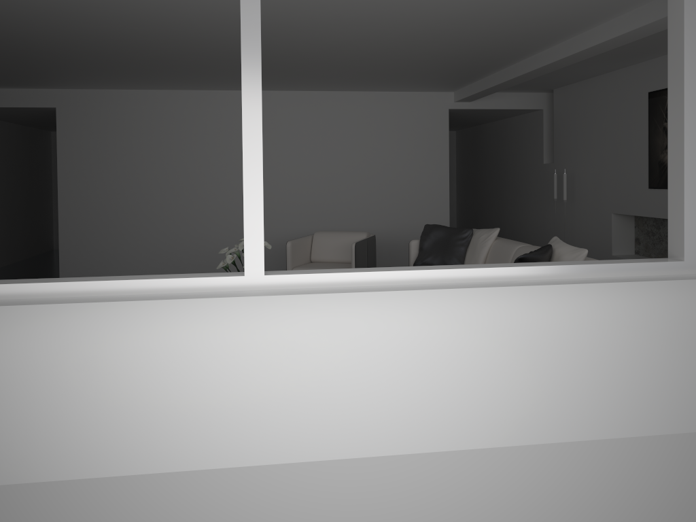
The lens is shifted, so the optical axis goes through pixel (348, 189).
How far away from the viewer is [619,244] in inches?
273

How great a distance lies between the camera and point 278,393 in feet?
9.08

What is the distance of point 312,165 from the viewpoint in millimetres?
8144

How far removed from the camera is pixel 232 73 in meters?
6.71

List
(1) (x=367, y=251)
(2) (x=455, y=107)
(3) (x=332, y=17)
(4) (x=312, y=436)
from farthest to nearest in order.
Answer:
1. (2) (x=455, y=107)
2. (1) (x=367, y=251)
3. (3) (x=332, y=17)
4. (4) (x=312, y=436)

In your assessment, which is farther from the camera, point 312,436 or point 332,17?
point 332,17

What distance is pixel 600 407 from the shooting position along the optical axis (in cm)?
299

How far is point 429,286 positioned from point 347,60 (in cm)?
397

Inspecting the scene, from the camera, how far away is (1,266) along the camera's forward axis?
9.21 m

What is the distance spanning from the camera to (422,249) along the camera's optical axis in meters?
6.17

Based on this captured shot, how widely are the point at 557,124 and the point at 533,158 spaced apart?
2.77 feet

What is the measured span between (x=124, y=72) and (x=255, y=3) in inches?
183

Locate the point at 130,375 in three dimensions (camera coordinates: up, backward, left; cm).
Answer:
(-83, -268, 97)

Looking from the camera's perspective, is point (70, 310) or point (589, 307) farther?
point (589, 307)

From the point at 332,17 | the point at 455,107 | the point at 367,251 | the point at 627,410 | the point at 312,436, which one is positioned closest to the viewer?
the point at 312,436

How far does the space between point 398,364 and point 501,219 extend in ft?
25.2

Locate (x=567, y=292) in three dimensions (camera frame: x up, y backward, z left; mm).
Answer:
(-510, -2954, -1085)

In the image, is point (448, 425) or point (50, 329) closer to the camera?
point (50, 329)

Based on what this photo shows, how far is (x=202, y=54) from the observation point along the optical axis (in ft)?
18.5

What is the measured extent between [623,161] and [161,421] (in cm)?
574

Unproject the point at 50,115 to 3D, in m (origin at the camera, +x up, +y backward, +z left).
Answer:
(1.06, -8.67, 4.31)

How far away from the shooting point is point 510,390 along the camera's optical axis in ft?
9.59

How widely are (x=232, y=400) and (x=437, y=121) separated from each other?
621 centimetres
